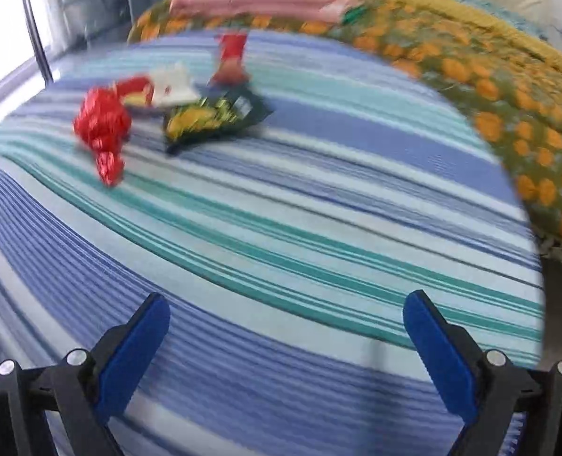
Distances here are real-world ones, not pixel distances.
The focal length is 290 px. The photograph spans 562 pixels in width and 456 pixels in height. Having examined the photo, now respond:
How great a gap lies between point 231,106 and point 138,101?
0.307 feet

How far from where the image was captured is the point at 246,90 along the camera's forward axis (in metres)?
0.220

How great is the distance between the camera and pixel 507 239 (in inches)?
6.40

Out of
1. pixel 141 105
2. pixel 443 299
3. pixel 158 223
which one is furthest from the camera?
pixel 141 105

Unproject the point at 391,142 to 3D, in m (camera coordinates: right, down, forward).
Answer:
(0.090, -0.070, 0.219)

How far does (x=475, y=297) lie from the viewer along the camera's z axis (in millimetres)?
138

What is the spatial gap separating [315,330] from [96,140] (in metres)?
0.206

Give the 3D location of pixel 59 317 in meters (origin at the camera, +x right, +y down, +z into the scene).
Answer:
(-0.124, 0.051, 0.121)

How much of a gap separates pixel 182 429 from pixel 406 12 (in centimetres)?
87.8

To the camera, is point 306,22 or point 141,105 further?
point 306,22

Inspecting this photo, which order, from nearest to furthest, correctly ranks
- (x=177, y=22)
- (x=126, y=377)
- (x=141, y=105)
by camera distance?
1. (x=126, y=377)
2. (x=141, y=105)
3. (x=177, y=22)

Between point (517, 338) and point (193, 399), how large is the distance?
178 millimetres

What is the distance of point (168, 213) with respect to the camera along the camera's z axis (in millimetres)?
167

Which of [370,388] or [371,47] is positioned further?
[371,47]

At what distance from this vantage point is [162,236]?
6.20 inches

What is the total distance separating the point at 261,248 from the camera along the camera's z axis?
0.156 meters

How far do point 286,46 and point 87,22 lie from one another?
8.812ft

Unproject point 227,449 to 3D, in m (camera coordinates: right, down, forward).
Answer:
(-0.022, 0.093, 0.094)

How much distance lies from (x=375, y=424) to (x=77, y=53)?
2.864 meters

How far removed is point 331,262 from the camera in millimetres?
152

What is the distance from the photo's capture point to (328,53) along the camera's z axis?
0.336 meters

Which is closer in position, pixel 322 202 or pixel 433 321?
pixel 433 321

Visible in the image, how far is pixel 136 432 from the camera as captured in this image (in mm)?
93
